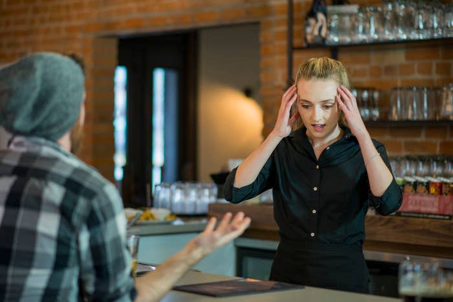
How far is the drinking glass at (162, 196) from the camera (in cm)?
450.8
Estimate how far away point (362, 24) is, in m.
4.375
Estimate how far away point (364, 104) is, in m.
4.340
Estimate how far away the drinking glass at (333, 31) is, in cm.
446.5
